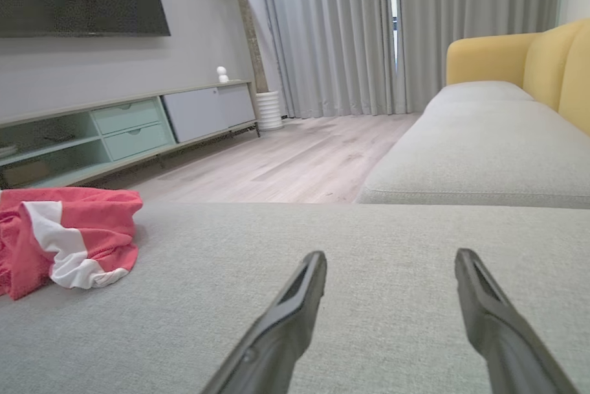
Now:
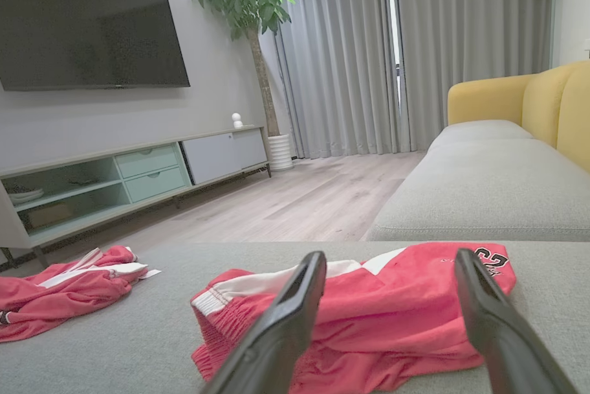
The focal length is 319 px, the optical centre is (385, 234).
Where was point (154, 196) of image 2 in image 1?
[136, 154]
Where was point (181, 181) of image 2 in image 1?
[164, 138]
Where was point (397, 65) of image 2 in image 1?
[394, 18]
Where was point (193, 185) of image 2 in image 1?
[177, 143]
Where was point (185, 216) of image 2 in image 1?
[169, 176]
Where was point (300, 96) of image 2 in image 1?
[290, 49]
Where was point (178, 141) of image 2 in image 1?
[160, 95]
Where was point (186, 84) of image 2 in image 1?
[166, 33]
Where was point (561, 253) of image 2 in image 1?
[562, 220]
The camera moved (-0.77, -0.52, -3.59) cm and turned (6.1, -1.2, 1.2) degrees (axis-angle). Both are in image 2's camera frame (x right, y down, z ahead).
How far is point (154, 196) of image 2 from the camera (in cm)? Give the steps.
In image 1: (136, 154)
Lens distortion: small
Corrected for the turn = (136, 154) rotated by (-6.1, 1.2, -1.2) degrees = (150, 195)
Disparity in x = 150 − 154 = -4 px, too small to triangulate
Depth by eye ≈ 205.3 cm
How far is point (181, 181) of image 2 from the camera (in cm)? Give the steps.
In image 1: (164, 138)
Lens distortion: small
Corrected for the turn = (164, 138) rotated by (-6.1, 1.2, -1.2) degrees = (177, 179)
Disparity in x = 177 − 181 = -4 px, too small to triangulate
Depth by eye ≈ 223.7 cm
